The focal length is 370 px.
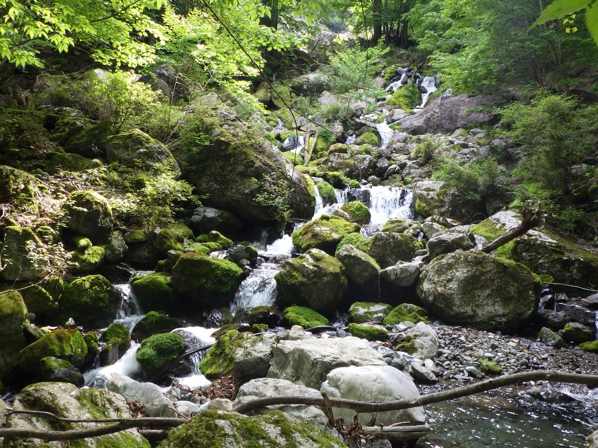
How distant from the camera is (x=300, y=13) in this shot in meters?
3.52

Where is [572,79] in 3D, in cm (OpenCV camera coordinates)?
(916, -482, 1174)

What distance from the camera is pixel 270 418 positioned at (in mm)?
2256

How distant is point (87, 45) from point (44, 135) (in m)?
4.08

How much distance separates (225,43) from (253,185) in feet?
13.6

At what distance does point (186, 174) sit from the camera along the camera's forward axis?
12.1 metres

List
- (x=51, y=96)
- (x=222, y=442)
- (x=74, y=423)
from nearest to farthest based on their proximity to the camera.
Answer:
(x=222, y=442), (x=74, y=423), (x=51, y=96)

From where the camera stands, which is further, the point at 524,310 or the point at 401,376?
the point at 524,310

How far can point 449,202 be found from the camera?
40.3ft

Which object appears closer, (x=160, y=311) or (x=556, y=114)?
(x=160, y=311)

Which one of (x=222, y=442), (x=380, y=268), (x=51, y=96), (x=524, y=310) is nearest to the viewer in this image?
(x=222, y=442)

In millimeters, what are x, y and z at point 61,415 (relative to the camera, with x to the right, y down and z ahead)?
(-1874, 1522, 3063)

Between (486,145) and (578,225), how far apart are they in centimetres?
572

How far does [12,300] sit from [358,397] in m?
5.61

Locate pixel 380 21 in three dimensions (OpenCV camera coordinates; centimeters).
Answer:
(563, -1387, 2496)

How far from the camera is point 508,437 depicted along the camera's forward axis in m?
4.14

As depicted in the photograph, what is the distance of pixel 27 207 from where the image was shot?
7.65 m

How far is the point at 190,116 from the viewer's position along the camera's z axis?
12356mm

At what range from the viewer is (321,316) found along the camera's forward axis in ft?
27.3

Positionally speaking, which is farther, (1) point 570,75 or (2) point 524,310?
(1) point 570,75

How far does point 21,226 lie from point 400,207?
11028mm

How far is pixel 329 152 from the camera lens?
17.3 metres

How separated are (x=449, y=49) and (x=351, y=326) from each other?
1837 cm
